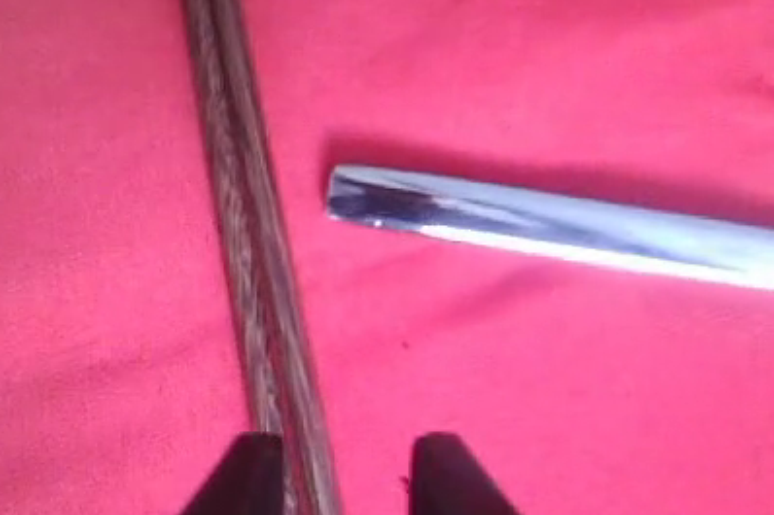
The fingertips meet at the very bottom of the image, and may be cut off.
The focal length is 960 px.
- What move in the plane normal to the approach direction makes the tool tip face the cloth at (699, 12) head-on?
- right 5.8 centimetres; up 5.3 centimetres
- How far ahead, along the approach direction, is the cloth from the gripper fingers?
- 6.0 centimetres
